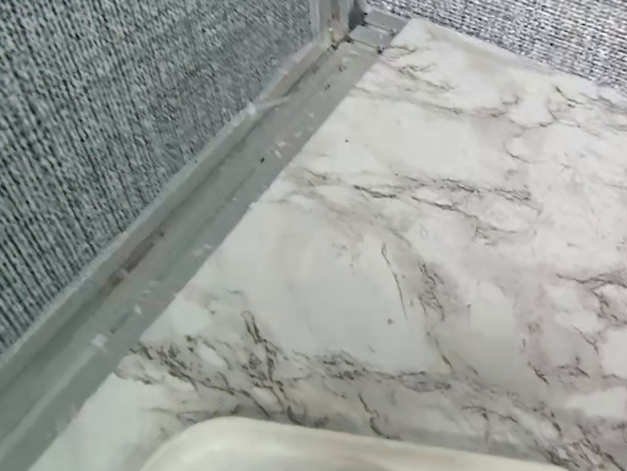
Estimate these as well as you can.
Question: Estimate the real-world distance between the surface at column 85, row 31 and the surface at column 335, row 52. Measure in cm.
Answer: 19.2 cm.

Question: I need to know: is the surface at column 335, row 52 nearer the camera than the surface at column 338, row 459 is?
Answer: No.

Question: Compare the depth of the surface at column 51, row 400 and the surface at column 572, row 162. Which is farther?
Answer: The surface at column 572, row 162.

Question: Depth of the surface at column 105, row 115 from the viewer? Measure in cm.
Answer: 42.9 cm.

